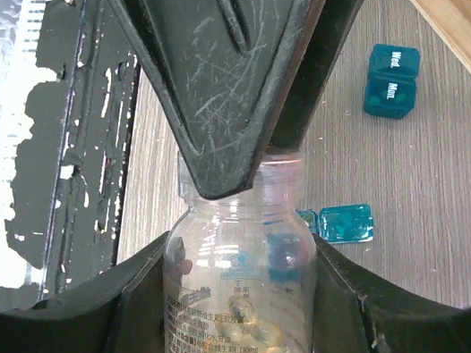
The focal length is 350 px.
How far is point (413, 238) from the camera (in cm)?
29.2
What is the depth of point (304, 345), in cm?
11.0
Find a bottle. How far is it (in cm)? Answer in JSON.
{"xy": [239, 265], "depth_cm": 9.6}
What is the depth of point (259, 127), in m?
0.08
